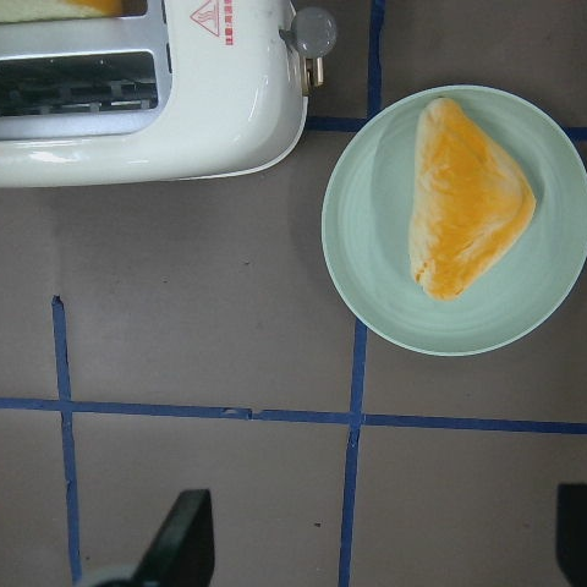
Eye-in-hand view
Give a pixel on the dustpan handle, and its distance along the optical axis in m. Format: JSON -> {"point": null, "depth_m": null}
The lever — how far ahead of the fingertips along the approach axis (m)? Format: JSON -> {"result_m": 0.145}
